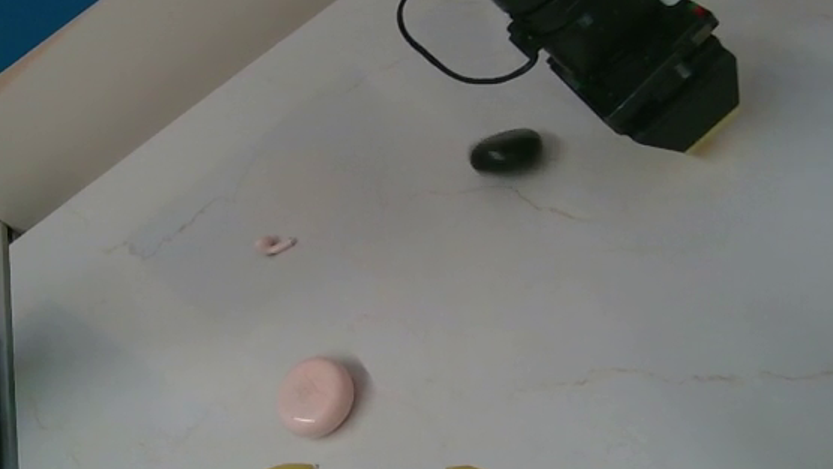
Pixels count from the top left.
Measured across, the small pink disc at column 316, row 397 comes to 5 cm.
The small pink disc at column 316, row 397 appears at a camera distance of 34 cm.
